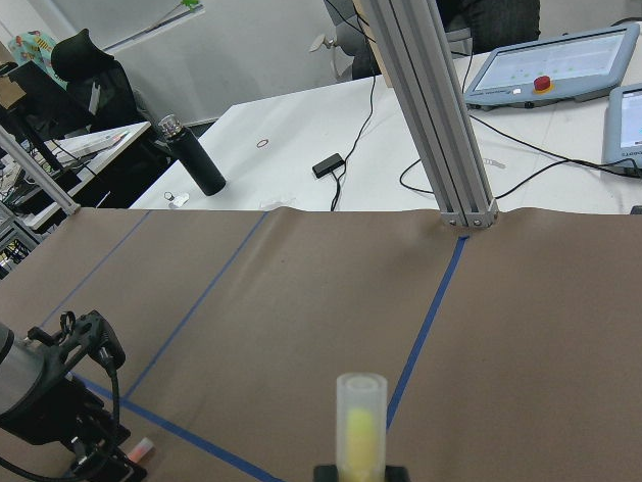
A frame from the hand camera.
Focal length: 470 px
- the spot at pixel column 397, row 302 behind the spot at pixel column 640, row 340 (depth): 16.0 cm
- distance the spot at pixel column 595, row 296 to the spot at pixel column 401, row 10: 34.0 cm
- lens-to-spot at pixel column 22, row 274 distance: 122.1 cm
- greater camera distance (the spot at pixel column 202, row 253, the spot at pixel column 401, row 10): The spot at pixel column 202, row 253
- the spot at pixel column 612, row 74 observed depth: 84.1 cm
